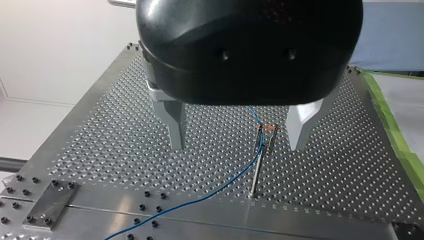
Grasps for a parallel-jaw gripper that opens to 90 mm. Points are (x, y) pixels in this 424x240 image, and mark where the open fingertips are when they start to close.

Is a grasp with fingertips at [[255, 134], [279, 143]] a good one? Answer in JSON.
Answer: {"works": true}

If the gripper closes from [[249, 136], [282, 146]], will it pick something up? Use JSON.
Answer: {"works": true}

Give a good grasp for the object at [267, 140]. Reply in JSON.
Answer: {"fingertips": [[250, 136], [281, 142]]}

